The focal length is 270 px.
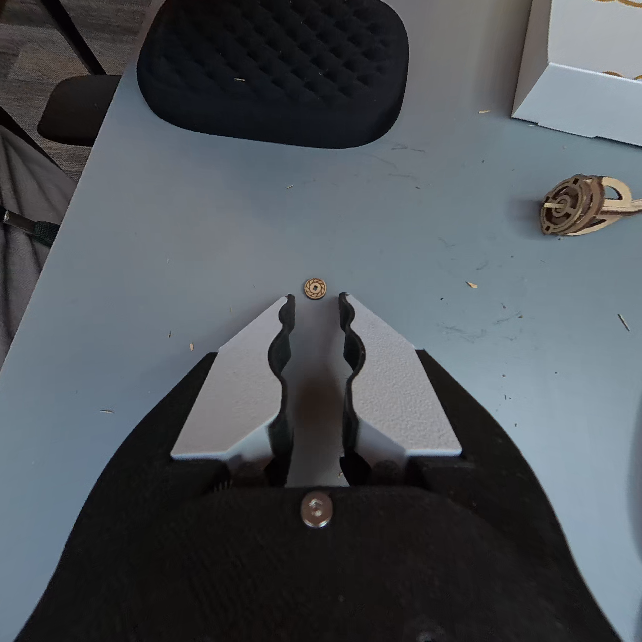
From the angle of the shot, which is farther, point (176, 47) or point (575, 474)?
point (176, 47)

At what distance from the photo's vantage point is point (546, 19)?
17.0 centimetres

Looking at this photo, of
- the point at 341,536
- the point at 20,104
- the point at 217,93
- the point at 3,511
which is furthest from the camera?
the point at 20,104

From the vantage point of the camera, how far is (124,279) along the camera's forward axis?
0.161 m

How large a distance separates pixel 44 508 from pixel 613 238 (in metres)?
0.348

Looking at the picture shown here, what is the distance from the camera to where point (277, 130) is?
177mm

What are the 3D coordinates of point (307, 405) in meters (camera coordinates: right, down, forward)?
(-0.007, 0.045, 0.144)

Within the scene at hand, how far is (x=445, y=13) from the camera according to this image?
0.215 meters

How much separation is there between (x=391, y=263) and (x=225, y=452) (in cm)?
13.6

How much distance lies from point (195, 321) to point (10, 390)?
103mm

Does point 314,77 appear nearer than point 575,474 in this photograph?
No

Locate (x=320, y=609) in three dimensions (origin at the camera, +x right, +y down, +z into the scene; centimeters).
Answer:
(0.0, 4.2, 3.9)

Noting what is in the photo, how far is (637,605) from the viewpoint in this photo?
122mm

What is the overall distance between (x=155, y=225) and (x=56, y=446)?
133 mm

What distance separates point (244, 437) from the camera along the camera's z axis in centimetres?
6.6

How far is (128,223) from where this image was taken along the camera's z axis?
0.170 metres

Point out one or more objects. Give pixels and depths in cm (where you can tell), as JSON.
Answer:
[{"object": "small wooden ring", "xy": [315, 288]}, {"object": "white box", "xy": [573, 80], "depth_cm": 16.0}]

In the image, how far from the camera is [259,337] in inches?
3.98
